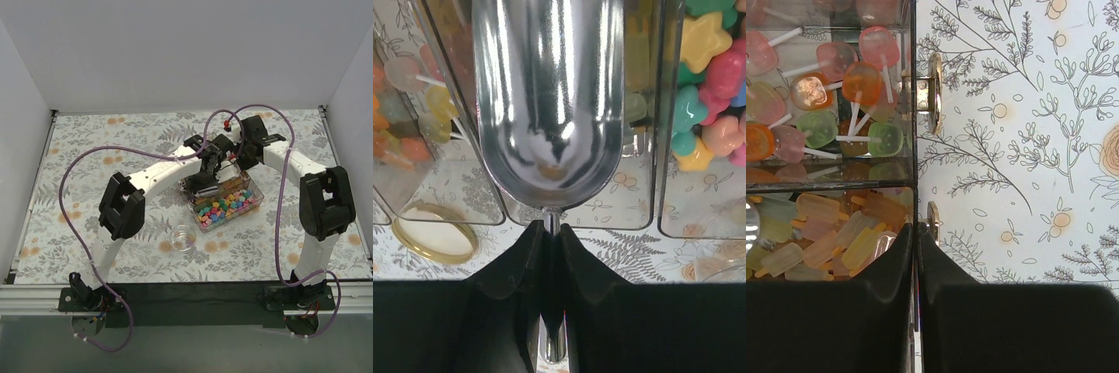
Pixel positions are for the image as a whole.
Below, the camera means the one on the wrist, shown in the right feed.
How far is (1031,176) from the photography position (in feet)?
0.702

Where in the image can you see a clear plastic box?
(911,155)

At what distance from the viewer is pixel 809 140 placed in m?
0.171

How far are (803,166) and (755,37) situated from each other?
74 millimetres

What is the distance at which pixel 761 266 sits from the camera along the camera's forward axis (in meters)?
0.181

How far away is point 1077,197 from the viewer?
0.223 meters

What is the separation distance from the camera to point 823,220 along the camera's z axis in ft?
0.584

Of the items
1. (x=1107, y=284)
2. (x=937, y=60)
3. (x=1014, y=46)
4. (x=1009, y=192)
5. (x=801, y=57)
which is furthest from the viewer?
(x=1107, y=284)

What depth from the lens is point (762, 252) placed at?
179 millimetres

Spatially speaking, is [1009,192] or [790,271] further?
[1009,192]

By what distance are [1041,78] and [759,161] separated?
17.8 cm

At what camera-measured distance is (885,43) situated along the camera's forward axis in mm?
160

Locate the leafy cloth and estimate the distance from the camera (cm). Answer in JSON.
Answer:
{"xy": [1042, 155], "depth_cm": 21.1}

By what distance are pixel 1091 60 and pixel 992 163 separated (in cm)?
8.9

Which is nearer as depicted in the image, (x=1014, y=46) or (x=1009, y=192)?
(x=1014, y=46)

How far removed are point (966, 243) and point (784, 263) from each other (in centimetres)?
12.2

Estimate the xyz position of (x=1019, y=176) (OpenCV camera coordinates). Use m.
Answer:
(0.059, -0.007, 0.213)

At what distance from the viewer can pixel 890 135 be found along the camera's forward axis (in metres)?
0.175

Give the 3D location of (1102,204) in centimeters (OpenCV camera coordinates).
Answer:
(12.4, 1.3, 22.7)
